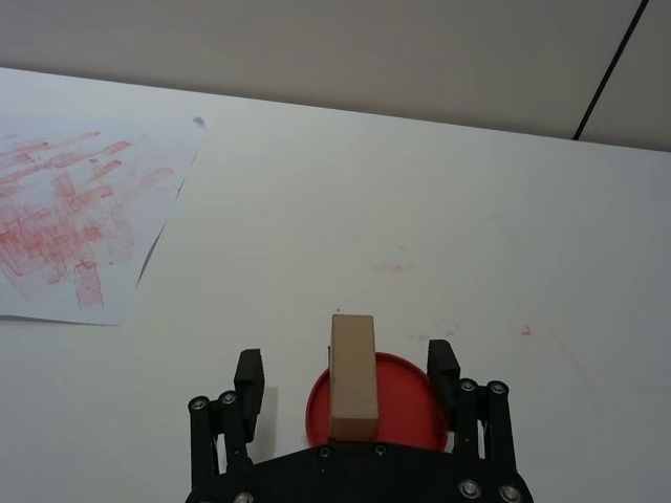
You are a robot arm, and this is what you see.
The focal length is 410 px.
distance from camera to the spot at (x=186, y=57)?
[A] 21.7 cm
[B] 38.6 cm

[B] 38.6 cm

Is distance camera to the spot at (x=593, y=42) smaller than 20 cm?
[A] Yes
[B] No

[B] No

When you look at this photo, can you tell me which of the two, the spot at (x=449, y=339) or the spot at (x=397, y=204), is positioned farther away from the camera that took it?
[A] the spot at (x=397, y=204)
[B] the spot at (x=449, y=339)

[A] the spot at (x=397, y=204)

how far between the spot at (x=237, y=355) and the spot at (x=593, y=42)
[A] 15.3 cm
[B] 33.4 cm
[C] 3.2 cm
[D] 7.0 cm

[B] 33.4 cm

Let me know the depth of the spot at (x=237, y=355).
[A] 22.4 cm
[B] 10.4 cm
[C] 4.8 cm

[A] 22.4 cm

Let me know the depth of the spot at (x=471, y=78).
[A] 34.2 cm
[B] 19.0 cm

[A] 34.2 cm

